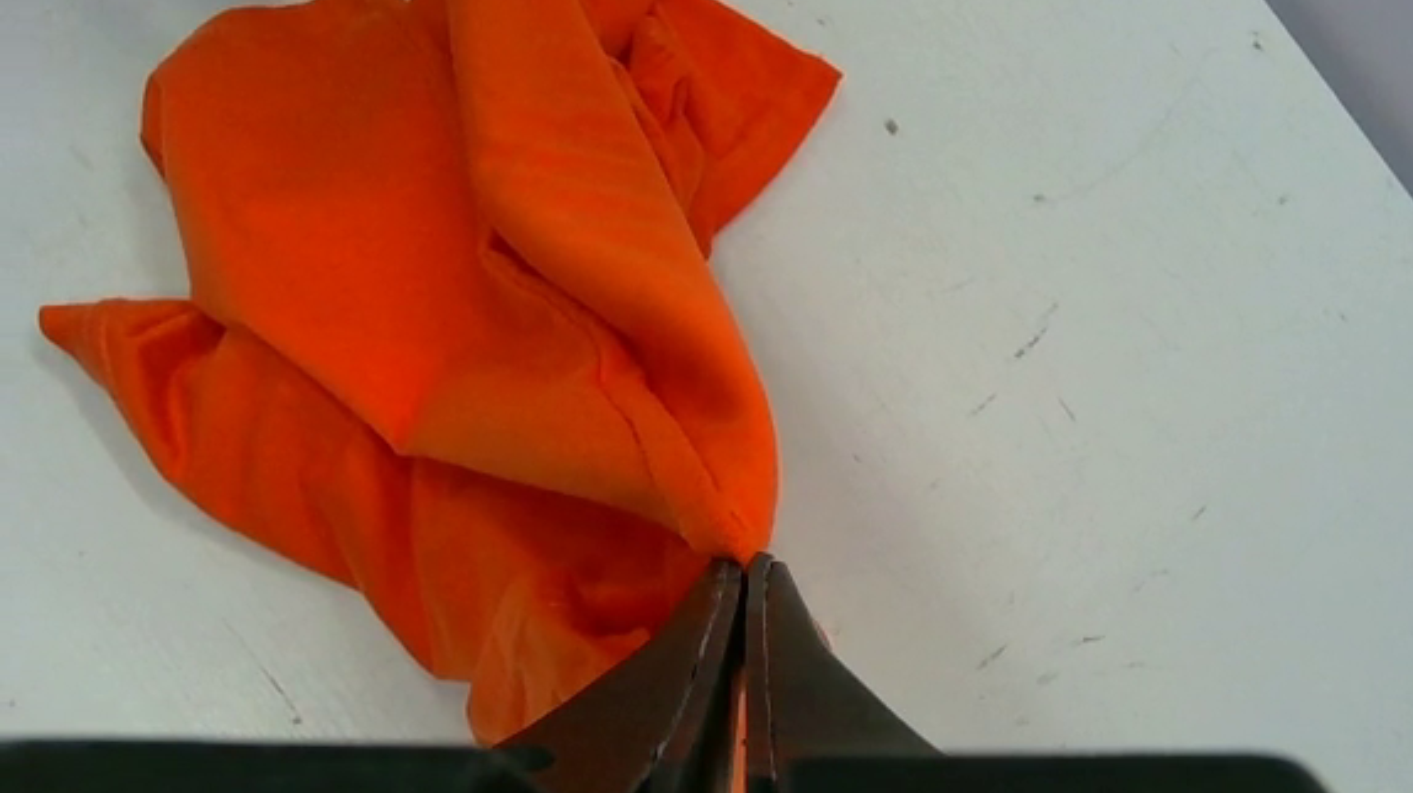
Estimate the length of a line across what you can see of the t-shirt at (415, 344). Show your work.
Actual size ≈ 27.8 cm
Opposite edges: (214, 516), (776, 37)
Size in the image = √((776 - 214)² + (516 - 37)²) = 738 px
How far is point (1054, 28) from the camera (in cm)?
44.7
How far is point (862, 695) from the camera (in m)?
0.092
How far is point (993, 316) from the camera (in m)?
0.414
